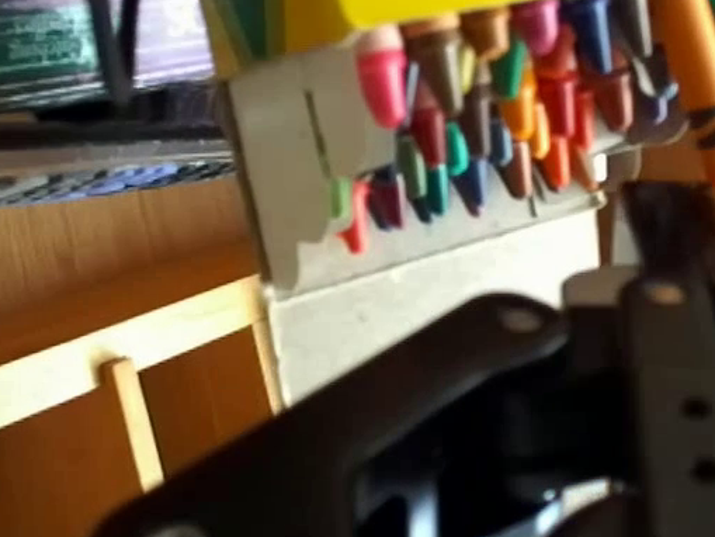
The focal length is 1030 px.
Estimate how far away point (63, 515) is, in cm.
35.9
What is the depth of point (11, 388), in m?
0.307
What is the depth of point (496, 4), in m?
0.140
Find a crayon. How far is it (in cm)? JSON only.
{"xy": [381, 58], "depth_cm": 13.4}
